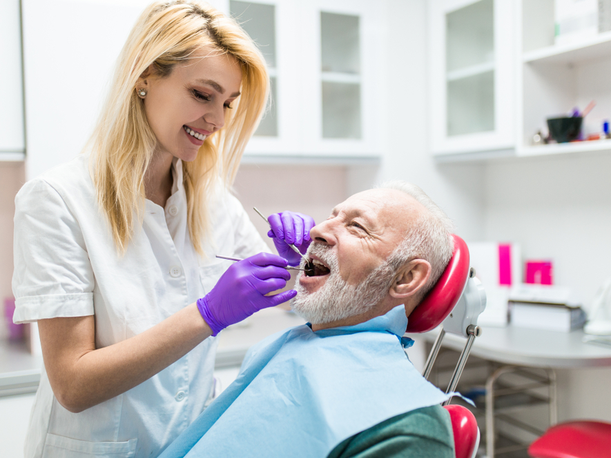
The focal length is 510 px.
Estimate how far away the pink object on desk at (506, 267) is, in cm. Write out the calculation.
Edges: (504, 243), (505, 285)
Real size ~ 21.8 cm
Size in pixels = sqrt((505 - 504)**2 + (285 - 243)**2) = 42 px
Distance = focal length * real size / size in pixels = 510 * 21.8 / 42 = 264.7 cm
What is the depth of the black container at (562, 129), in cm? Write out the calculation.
Edges: (546, 120), (583, 120)
Real size ~ 15.5 cm
Size in pixels = 583 - 546 = 37 px
Distance = focal length * real size / size in pixels = 510 * 15.5 / 37 = 213.6 cm
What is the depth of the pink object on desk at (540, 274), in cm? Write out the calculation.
Edges: (525, 272), (552, 272)
Real size ~ 13.7 cm
Size in pixels = 552 - 525 = 27 px
Distance = focal length * real size / size in pixels = 510 * 13.7 / 27 = 258.8 cm
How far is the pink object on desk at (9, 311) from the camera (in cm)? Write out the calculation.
Edges: (10, 297), (17, 341)
Real size ~ 19.5 cm
Size in pixels = sqrt((17 - 10)**2 + (341 - 297)**2) = 45 px
Distance = focal length * real size / size in pixels = 510 * 19.5 / 45 = 221.0 cm
